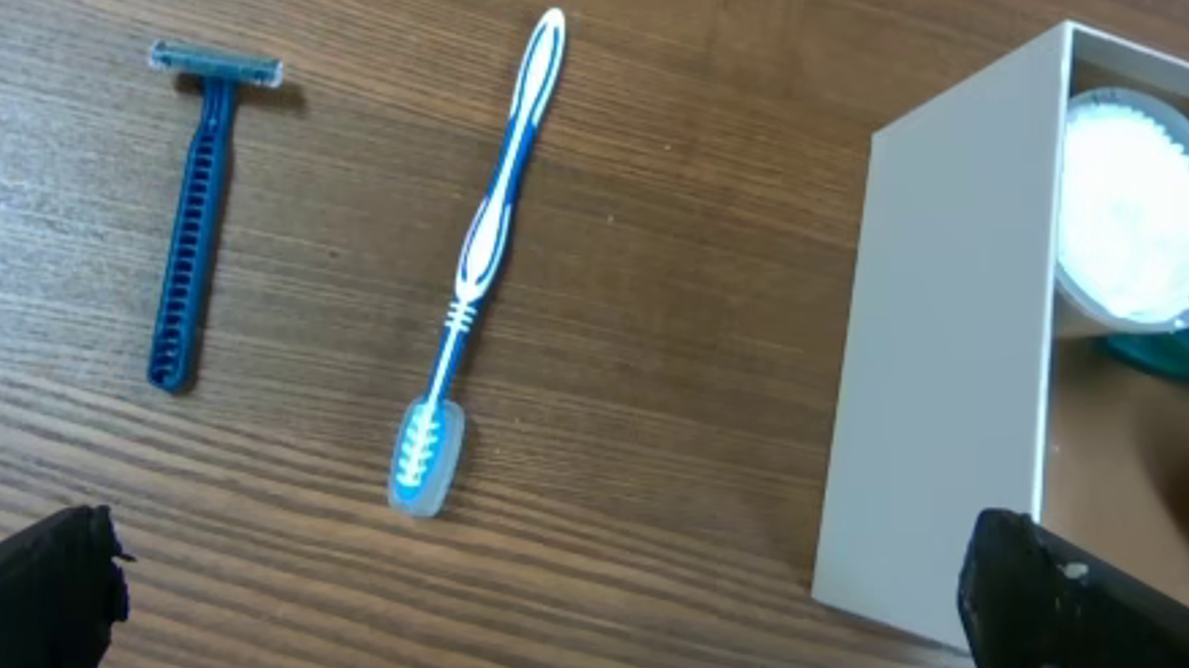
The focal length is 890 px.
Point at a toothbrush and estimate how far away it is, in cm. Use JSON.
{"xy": [430, 430], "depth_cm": 27.5}
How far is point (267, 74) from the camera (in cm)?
29.4
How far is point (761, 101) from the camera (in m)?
0.35
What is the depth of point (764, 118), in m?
0.35
